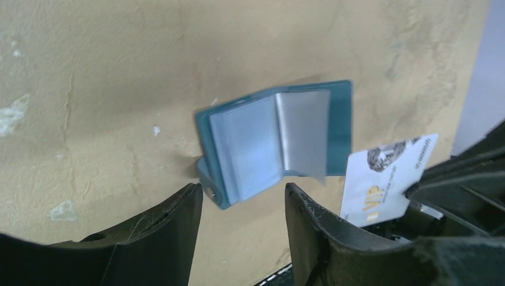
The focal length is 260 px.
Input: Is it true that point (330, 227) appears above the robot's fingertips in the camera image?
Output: no
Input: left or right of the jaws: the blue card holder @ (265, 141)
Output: right
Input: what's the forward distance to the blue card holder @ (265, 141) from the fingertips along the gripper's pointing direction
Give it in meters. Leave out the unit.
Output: 0.095
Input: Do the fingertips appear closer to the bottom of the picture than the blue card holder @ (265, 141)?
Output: yes
